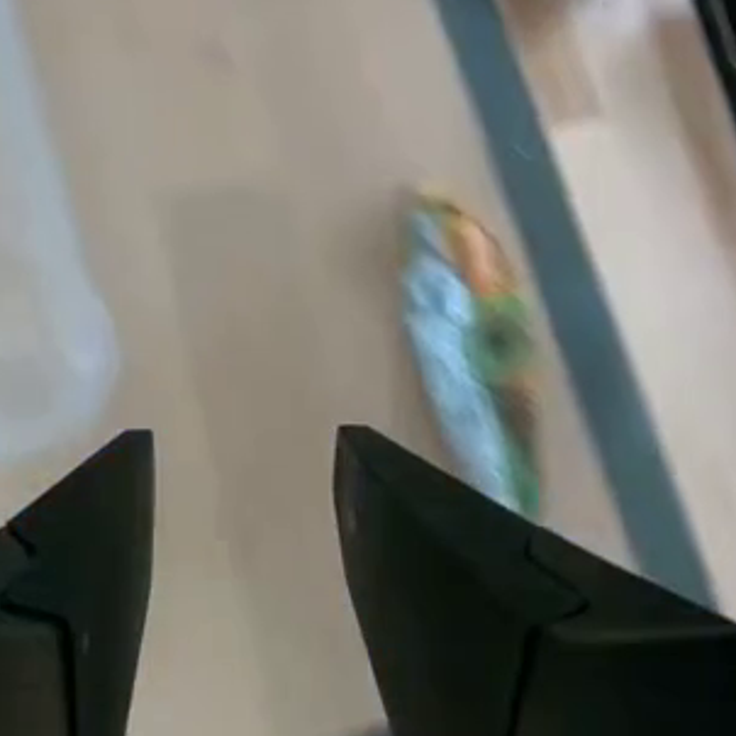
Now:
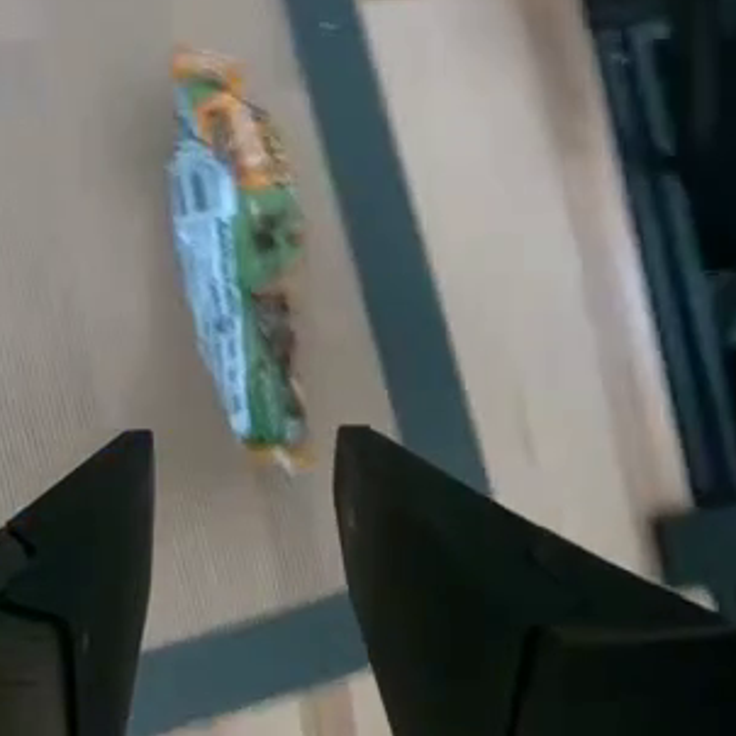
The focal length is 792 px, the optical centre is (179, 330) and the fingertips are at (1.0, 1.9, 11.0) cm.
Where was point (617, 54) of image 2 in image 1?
out of view
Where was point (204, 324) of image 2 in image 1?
[449, 416]
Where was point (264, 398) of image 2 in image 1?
[516, 482]
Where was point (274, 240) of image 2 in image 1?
[507, 342]
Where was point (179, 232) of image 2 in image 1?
[419, 337]
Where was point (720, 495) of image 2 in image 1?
out of view
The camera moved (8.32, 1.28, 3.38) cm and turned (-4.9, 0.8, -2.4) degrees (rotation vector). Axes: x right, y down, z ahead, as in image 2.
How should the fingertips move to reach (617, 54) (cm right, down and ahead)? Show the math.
Same point in image 1: out of view, so can't triangulate
Estimated depth ~ 28.5 cm
Right of the camera ~ 16.0 cm
Down from the camera ~ -10.0 cm
Offset = (right, down, depth) - fingertips = (16.0, -10.0, 28.5) - (1.0, 1.9, 11.0) = (15.0, -11.9, 17.5) cm
Between the fingers? no
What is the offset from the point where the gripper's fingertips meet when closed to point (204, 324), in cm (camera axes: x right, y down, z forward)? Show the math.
Same point in image 1: (449, 416)
Lens distortion: small
Corrected for the turn = (449, 416) rotated by (4.9, -0.8, 2.4) degrees = (433, 359)
Shift in x = 433 - 204 = 229 px
Pixels from centre = 433 - 179 = 254 px
Depth = (focal length * move right - pixels from centre * move ahead) / shift = (792 * 8.32 - 254 * 3.38) / 229 = (6589.44 - 858.52) / 229 = 5730.92 / 229 = 25.0 cm
Right of the camera = (x - centre x) * depth / focal length = (204 - 179) * 25.0 / 792 = 0.8 cm
Down from the camera = (y - centre y) * depth / focal length = (324 - 330) * 25.0 / 792 = -0.2 cm
Offset = (right, down, depth) - fingertips = (0.8, -0.2, 25.0) - (1.0, 1.9, 11.0) = (-0.2, -2.1, 14.0) cm
Between the fingers? no
